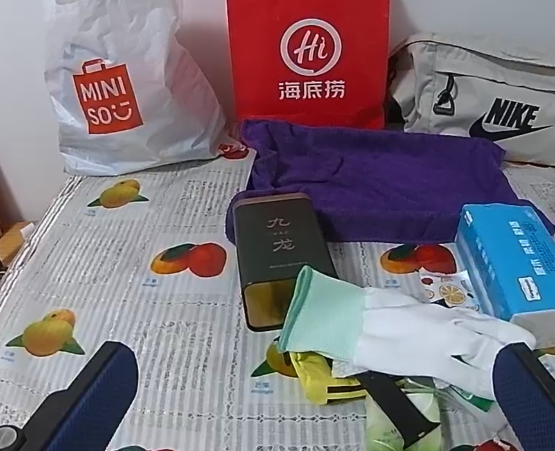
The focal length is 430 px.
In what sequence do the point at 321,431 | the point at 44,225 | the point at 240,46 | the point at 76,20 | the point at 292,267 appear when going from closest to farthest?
the point at 321,431 < the point at 292,267 < the point at 76,20 < the point at 44,225 < the point at 240,46

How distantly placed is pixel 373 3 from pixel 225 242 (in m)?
0.381

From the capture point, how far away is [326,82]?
594mm

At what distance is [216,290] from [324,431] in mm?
181

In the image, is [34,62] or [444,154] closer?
[444,154]

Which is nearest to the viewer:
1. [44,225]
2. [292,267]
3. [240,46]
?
[292,267]

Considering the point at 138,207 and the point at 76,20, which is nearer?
the point at 76,20

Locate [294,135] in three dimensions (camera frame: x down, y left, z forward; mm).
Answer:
(-131, -23, 613)

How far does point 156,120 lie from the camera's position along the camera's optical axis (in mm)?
538

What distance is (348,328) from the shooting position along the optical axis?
0.318 m

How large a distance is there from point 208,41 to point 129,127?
233 millimetres

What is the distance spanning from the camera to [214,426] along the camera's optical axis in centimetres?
29.9

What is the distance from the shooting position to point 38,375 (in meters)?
0.331

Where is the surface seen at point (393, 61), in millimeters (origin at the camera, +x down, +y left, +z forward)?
(-273, -188, 649)

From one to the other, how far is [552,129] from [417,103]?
230 mm

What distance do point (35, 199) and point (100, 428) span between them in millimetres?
890

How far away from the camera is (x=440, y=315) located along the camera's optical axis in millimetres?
288

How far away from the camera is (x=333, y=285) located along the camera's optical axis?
33.4 cm

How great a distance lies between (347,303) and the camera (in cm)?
33.0

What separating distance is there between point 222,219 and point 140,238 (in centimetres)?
10.2

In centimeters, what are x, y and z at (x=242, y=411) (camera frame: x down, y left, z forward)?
(14.5, 2.9, 30.9)

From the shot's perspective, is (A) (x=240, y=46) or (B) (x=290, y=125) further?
(B) (x=290, y=125)

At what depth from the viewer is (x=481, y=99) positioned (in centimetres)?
56.5
